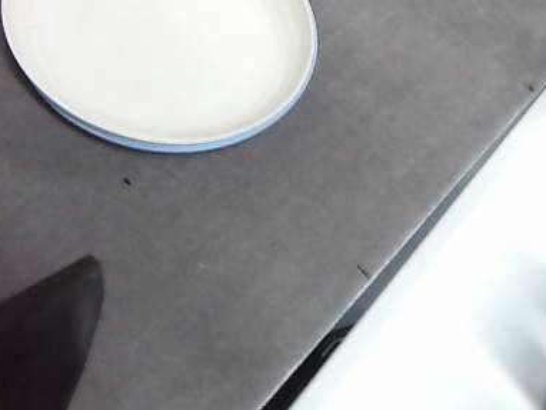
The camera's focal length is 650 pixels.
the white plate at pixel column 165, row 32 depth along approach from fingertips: 347mm.
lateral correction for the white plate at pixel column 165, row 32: Left.
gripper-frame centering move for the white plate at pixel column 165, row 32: Left: 129mm, down: 35mm.
